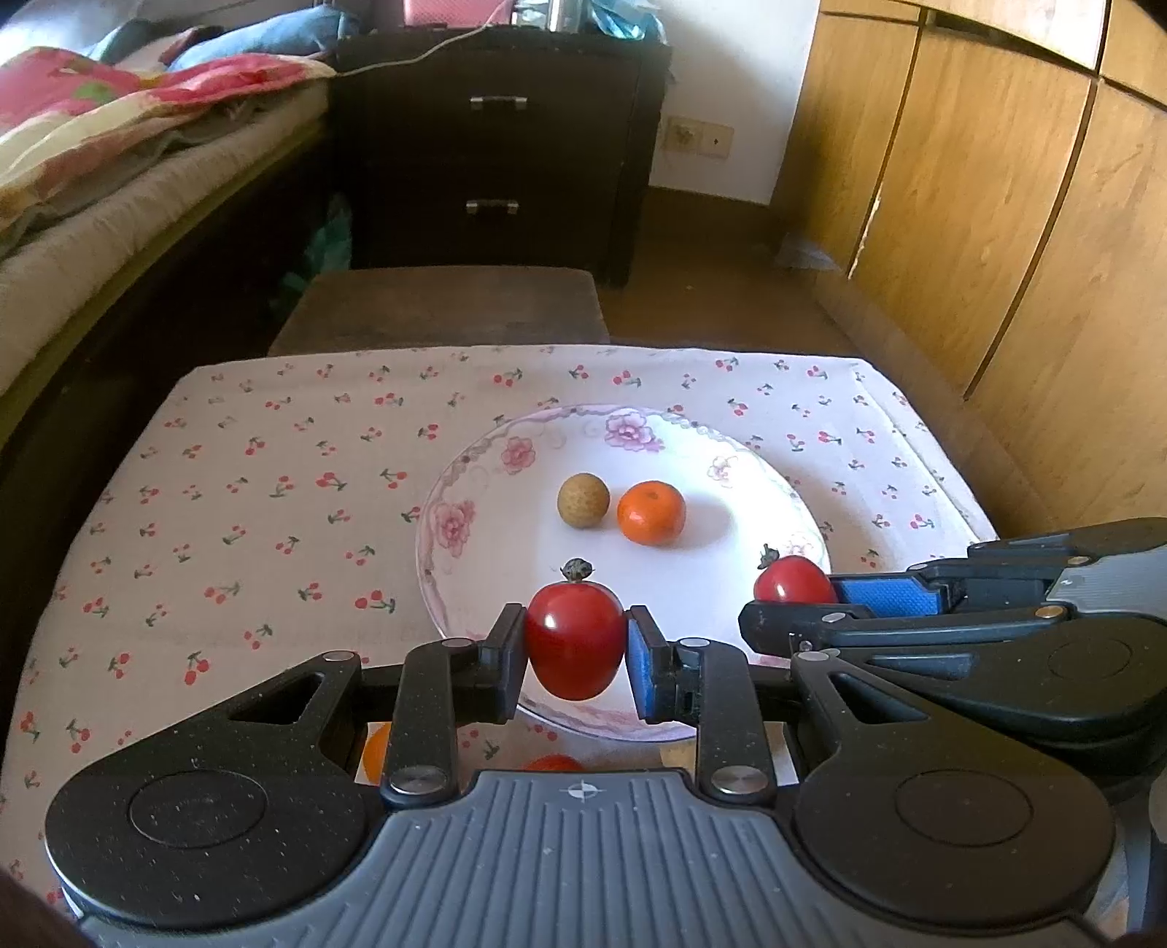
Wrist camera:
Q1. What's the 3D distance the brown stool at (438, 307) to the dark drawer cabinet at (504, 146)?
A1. 55.6 cm

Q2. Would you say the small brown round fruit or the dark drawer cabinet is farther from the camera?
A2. the dark drawer cabinet

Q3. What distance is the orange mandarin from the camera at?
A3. 25.3 cm

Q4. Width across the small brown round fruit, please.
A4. 2.5 cm

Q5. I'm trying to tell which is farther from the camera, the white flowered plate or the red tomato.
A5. the white flowered plate

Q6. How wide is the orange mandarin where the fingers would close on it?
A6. 3.3 cm

